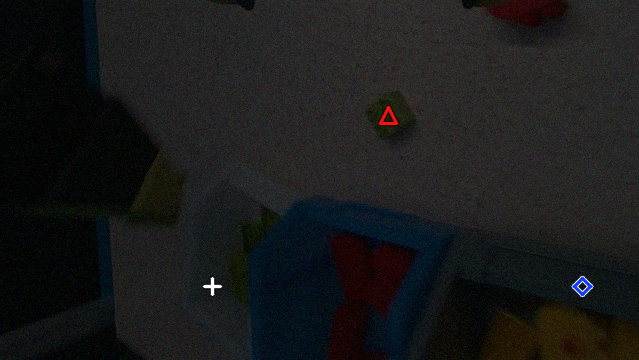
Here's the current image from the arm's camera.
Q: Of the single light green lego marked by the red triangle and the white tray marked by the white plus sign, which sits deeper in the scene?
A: the white tray
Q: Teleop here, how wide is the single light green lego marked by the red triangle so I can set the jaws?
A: 3.6 cm
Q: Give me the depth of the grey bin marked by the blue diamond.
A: 27.6 cm
